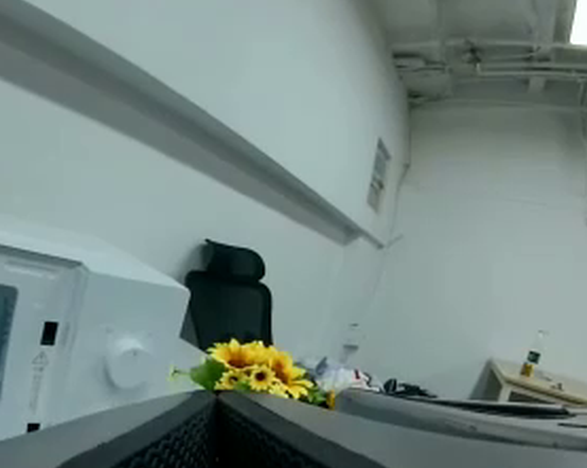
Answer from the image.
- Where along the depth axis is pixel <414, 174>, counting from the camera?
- about 333.5 cm
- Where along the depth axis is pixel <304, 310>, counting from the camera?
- about 229.6 cm
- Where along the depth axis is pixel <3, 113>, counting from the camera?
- about 59.2 cm
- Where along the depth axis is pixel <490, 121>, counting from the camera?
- about 305.5 cm
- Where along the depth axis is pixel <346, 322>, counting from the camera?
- about 300.6 cm
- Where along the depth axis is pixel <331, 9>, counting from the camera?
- about 169.4 cm
